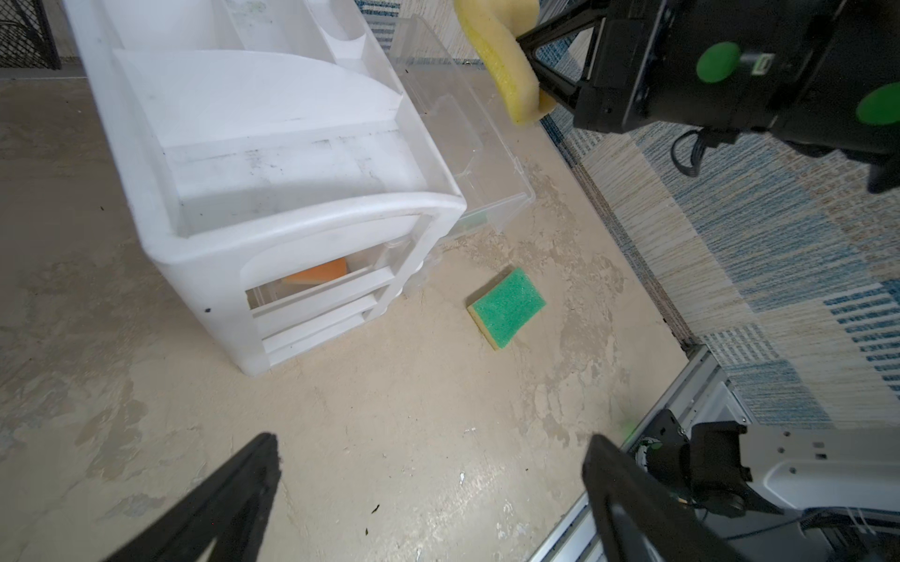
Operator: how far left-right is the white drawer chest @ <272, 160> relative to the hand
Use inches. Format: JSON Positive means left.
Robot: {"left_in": 3.9}
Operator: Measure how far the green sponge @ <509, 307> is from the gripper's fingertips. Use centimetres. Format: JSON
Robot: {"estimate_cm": 38.3}
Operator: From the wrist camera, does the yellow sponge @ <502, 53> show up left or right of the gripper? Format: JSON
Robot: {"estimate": "right"}
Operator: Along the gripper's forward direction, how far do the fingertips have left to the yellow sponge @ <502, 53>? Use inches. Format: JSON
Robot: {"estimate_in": 7.5}
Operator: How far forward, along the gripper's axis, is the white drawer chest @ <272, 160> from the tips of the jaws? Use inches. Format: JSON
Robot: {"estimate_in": 5.5}
